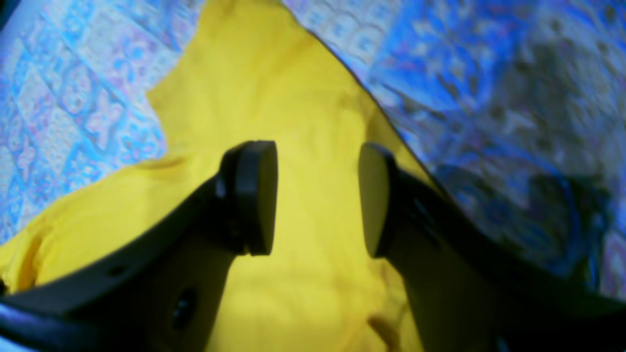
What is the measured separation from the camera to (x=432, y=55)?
21.3 cm

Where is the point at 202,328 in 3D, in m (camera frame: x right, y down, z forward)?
(-0.032, 0.044, 0.078)

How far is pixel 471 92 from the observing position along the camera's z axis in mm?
200

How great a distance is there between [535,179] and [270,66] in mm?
242

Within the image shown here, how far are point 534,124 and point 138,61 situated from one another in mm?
434

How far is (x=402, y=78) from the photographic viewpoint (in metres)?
0.22

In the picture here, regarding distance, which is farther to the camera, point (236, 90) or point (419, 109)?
point (236, 90)

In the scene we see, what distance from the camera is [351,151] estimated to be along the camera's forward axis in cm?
23.2

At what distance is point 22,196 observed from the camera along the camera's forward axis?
448 mm

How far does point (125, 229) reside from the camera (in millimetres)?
336

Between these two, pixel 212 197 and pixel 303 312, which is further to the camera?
pixel 303 312

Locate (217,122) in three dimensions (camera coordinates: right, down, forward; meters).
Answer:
(-0.105, -0.059, 0.292)

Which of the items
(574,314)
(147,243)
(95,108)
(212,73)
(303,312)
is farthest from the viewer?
(95,108)

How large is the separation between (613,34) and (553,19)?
1.40 inches

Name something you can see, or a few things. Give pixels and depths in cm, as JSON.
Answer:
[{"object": "shirt", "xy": [293, 98], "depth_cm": 25.8}]

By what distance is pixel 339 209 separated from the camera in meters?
0.23

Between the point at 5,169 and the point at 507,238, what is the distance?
30.08 inches

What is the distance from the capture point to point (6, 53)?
51.7 cm
